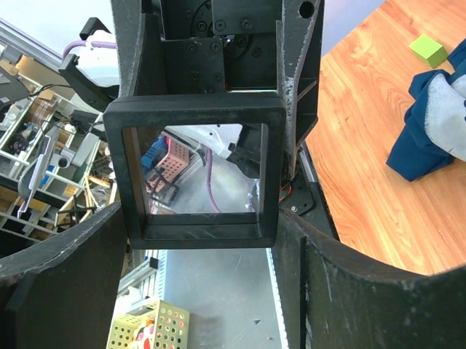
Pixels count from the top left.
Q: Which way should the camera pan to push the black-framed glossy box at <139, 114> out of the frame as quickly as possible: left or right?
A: right
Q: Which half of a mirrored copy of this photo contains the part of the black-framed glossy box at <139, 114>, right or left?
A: right
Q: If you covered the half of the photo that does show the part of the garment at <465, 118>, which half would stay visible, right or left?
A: left
